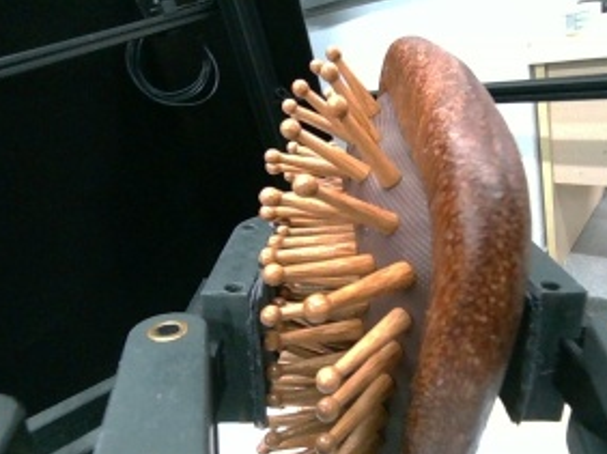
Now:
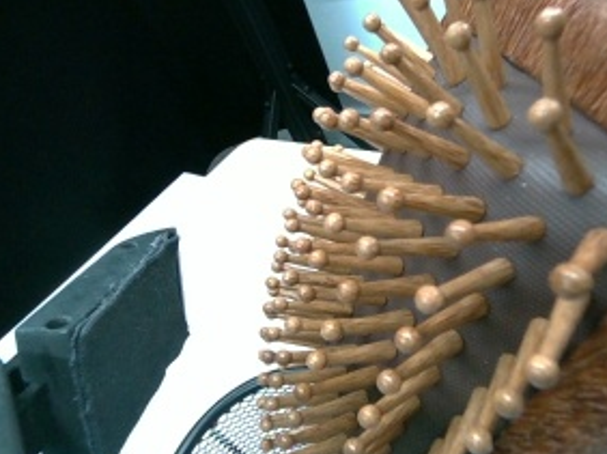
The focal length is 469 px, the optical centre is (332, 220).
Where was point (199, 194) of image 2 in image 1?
hidden
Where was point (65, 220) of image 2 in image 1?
[80, 319]
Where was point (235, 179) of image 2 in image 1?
hidden
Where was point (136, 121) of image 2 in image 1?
[165, 234]
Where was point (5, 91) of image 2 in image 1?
[59, 198]
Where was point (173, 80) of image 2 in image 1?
[205, 202]
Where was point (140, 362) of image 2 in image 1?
on the gripper
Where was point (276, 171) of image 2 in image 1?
hidden
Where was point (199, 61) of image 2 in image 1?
[231, 187]
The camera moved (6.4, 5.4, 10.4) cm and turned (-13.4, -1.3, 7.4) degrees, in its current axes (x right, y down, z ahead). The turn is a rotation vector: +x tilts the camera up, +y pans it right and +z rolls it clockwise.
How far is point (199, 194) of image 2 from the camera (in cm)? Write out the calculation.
Same point in image 1: hidden, so can't triangulate
Depth by eye: about 50.1 cm
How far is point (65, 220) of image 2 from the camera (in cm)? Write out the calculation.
Same point in image 1: (80, 319)
Lens distortion: small
With the camera's turn undone = (80, 319) rotated by (13.4, 1.3, -7.4) degrees = (108, 237)
Parallax in x = 108 - 65 = 43 px
Pixels from centre = 108 - 332 = -224 px
Depth = (focal length * move right - pixels from centre * move ahead) / parallax = (469 * 6.4 - (-224) * 10.4) / 43 = (3001.6 - (-2329.6)) / 43 = 5331.2 / 43 = 124.0 cm
